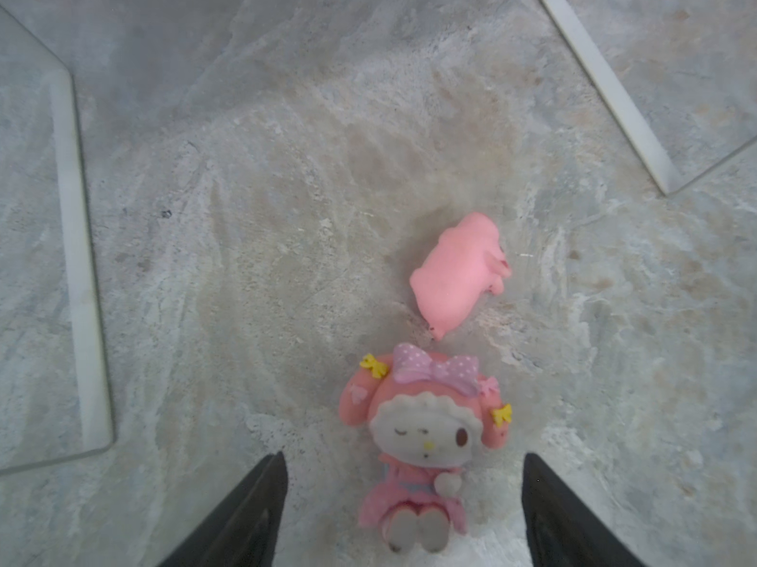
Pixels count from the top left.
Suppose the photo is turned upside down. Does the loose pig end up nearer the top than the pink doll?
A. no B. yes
A
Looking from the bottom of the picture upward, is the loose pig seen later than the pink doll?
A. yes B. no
A
